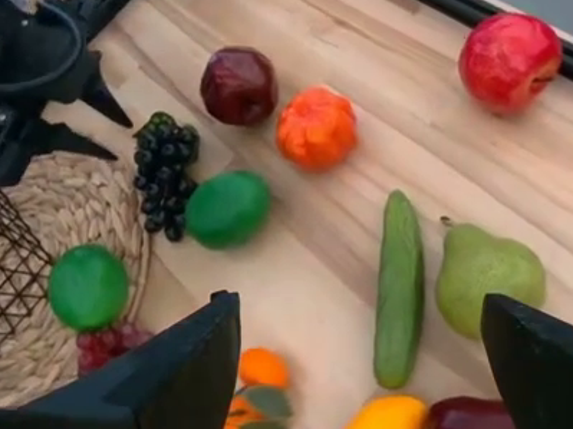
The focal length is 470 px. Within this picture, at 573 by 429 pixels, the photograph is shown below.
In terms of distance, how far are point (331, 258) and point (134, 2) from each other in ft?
1.541

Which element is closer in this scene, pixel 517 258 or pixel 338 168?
pixel 517 258

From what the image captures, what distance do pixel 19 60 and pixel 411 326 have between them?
1.187ft

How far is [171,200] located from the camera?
1.577 ft

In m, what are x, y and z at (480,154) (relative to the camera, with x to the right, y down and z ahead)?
(0.178, -0.055, 0.416)

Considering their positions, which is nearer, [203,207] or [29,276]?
[203,207]

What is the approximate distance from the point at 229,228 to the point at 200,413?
347 millimetres

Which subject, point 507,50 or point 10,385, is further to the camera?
point 10,385

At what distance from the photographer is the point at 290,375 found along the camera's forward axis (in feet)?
1.336

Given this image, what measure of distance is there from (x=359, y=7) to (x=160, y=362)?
0.527 metres

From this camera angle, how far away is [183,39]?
1.968 feet

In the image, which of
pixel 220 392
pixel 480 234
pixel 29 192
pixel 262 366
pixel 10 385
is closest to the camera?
pixel 220 392

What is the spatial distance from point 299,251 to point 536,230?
8.31 inches

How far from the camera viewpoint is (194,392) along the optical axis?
0.252ft

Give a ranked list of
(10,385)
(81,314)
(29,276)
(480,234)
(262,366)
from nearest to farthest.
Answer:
(480,234) < (262,366) < (81,314) < (10,385) < (29,276)

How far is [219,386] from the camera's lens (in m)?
0.089

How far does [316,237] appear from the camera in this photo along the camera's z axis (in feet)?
1.457

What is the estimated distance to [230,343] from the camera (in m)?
0.095

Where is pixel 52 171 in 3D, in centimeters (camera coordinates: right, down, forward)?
(-27.8, -5.1, 58.0)

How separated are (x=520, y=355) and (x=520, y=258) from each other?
26.0cm

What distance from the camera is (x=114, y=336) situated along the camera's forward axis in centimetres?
43.3

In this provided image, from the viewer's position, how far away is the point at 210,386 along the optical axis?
8.4cm

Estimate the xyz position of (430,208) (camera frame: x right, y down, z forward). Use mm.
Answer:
(131, -5, 415)
